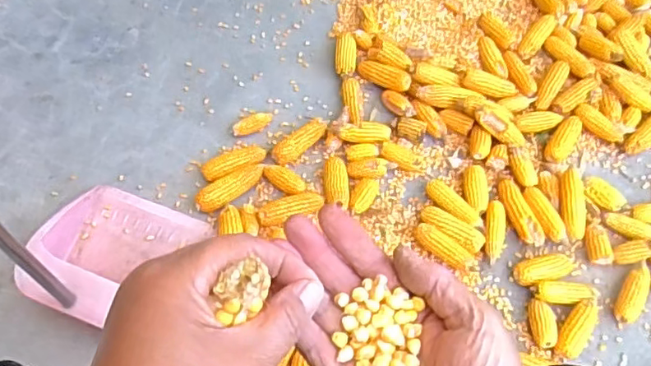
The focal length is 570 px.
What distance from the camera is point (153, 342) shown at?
0.768 ft

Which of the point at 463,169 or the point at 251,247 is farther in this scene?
the point at 463,169

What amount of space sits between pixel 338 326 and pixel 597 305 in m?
0.878

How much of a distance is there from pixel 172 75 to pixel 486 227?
0.757m

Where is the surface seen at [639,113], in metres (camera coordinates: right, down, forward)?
(0.673, -0.148, 1.206)

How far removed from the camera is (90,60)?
1307 mm

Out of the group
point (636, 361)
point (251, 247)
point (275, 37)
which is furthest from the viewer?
point (275, 37)

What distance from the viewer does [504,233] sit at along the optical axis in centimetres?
107.8

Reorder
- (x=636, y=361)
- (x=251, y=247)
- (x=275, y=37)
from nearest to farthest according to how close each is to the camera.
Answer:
(x=251, y=247)
(x=636, y=361)
(x=275, y=37)

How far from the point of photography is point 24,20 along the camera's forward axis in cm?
136.1

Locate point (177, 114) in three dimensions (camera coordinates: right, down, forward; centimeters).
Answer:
(-31.8, -14.6, 122.8)

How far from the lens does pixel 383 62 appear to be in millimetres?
1237

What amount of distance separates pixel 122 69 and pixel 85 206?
362 mm

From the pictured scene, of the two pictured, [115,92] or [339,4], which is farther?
[339,4]

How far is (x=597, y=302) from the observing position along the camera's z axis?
1026mm

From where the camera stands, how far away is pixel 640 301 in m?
1.021

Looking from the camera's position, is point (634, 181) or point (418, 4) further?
point (418, 4)

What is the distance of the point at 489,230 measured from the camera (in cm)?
108.2

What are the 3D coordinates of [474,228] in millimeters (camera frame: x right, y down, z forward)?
(279, 85, 1061)

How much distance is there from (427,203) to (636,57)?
59.6 centimetres

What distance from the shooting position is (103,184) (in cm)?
112.7

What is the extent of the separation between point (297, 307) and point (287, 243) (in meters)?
0.043

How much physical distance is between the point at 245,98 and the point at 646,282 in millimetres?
876
